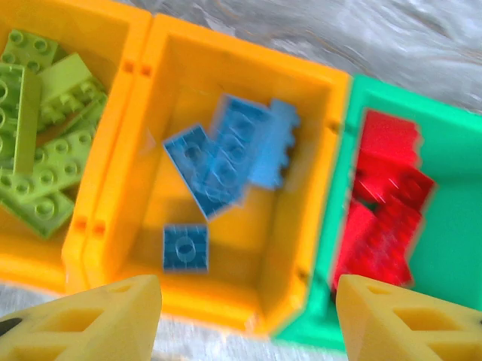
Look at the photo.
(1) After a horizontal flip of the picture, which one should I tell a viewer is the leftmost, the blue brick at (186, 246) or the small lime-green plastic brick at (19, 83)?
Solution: The blue brick.
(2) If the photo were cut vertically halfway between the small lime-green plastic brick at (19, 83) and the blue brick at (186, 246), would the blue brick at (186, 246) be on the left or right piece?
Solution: Right.
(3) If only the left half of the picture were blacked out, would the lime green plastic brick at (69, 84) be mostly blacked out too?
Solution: Yes.
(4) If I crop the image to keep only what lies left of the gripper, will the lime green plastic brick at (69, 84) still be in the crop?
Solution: Yes.
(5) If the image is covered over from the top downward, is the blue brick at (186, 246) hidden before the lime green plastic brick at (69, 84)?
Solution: No.
